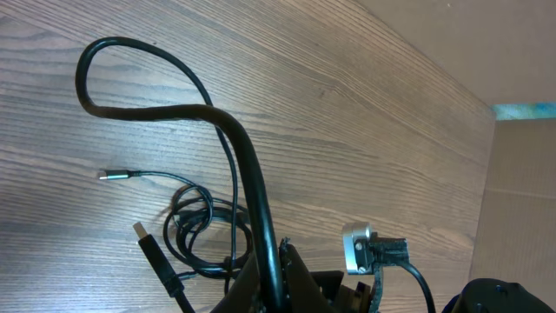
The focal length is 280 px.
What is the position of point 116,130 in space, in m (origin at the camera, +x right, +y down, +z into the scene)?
(-0.185, -0.030, 0.320)

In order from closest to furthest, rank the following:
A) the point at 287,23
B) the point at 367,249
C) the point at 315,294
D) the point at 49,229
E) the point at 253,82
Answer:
the point at 315,294
the point at 367,249
the point at 49,229
the point at 253,82
the point at 287,23

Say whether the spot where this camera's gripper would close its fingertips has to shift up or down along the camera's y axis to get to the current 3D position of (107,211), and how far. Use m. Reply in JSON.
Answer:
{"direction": "down", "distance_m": 0.029}

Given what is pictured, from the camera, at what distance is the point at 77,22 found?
0.295 metres

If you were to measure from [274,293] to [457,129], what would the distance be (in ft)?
2.687

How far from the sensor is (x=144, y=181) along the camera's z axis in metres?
0.339

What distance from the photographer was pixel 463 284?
80.3cm

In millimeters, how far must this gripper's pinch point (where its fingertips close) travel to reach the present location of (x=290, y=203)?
365

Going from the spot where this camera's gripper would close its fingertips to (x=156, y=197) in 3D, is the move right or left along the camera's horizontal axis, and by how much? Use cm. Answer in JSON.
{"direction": "left", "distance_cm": 15.0}

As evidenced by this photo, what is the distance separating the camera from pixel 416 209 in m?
0.652

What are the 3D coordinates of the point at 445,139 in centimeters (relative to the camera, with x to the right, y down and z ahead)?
(41.6, -4.3, 70.3)

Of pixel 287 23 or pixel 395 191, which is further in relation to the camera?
pixel 395 191

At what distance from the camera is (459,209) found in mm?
763

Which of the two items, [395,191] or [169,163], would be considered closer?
[169,163]

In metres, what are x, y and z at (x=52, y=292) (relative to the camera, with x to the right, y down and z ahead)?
(-0.241, 0.144, 0.297)

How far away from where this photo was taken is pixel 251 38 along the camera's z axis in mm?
402

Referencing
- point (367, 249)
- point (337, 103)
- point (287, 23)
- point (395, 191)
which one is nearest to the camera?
point (367, 249)

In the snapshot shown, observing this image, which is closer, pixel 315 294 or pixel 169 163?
pixel 315 294

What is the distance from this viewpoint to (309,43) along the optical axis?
458mm

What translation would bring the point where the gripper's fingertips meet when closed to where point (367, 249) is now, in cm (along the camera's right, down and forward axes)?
(7.4, 4.3, 13.8)

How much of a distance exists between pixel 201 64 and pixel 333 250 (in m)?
0.383

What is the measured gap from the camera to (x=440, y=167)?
2.281 feet

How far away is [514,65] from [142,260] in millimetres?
789

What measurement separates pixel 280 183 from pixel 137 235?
209mm

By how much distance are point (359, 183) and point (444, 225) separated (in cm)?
35.4

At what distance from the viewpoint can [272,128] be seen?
430 mm

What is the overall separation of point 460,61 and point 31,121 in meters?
0.764
